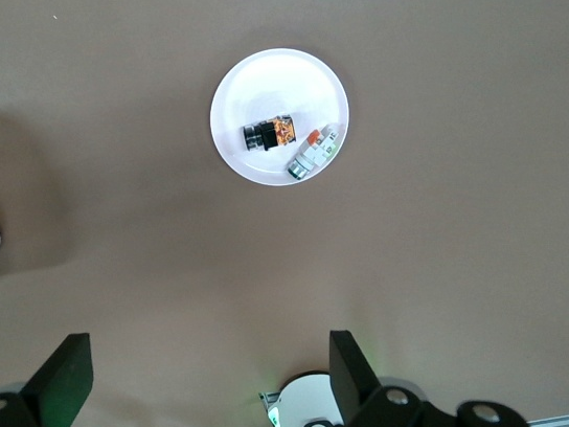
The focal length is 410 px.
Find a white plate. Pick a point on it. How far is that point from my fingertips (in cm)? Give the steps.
Where the fingertips would meet: pixel (210, 339), depth: about 16.4 cm
White plate: pixel (277, 81), depth: about 53.8 cm
Forward = object depth - fingertip depth = 53.8 - 16.4 = 37.4 cm
Right of the fingertips: about 6.5 cm
Down from the fingertips: about -20.7 cm
Total distance = sqrt(forward^2 + right^2 + down^2) = sqrt(37.4^2 + 6.5^2 + (-20.7)^2) = 43.2 cm
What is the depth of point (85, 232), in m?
0.635
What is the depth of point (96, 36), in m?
0.526
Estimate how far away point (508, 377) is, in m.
0.719
